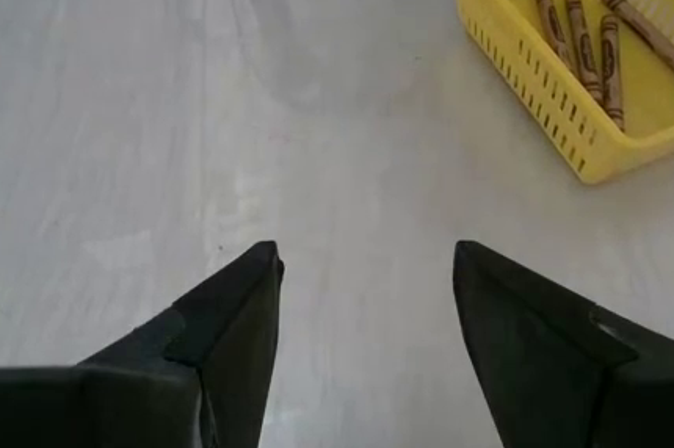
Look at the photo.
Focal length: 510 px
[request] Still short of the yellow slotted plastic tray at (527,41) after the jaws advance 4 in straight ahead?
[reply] Yes.
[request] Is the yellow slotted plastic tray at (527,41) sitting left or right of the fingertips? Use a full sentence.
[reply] Compared with the jaws, the yellow slotted plastic tray at (527,41) is off to the right.
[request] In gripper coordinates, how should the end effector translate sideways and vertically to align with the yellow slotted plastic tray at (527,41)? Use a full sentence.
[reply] The sideways and vertical offset from the gripper's axis to the yellow slotted plastic tray at (527,41) is 3.2 in to the right and 1.4 in up.
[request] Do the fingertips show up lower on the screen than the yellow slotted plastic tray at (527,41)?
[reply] Yes.
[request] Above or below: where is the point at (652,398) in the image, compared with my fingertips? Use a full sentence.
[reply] The point at (652,398) appears below the fingertips in the image.
